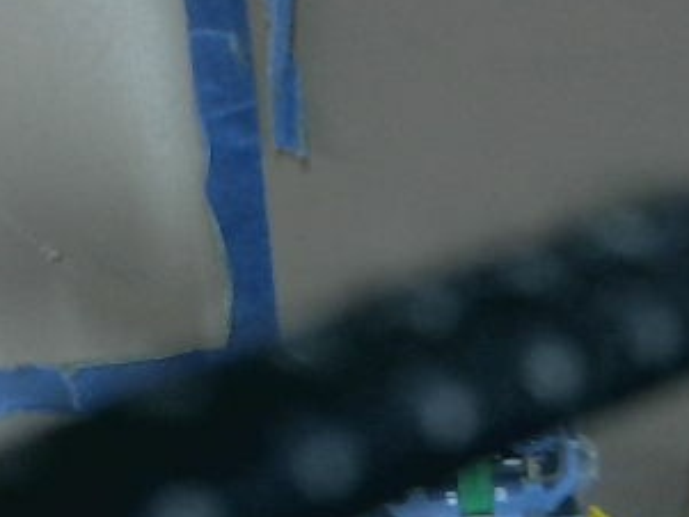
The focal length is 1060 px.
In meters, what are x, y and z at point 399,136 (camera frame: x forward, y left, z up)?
(0.177, -0.009, 0.021)

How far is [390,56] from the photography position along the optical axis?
0.173 meters

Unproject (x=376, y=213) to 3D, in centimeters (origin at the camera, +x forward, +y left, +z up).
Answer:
(18.1, -0.5, 0.8)

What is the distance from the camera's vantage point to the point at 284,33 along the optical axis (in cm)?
17.2

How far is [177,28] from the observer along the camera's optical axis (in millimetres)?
172

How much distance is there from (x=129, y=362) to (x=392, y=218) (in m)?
0.052

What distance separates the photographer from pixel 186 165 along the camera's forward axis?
7.02 inches

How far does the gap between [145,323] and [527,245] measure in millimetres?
67

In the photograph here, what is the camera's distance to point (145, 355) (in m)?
0.189

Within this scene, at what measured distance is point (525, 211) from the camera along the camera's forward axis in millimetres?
181

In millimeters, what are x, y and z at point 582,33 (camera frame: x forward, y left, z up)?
(172, -39, 37)

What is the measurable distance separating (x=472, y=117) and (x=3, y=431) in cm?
9.9

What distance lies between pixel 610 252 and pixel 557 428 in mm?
35

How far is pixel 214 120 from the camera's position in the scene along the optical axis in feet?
0.578

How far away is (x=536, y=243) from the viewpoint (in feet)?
0.600

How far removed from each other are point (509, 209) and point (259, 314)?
47mm

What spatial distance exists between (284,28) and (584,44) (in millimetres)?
50

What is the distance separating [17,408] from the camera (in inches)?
7.54
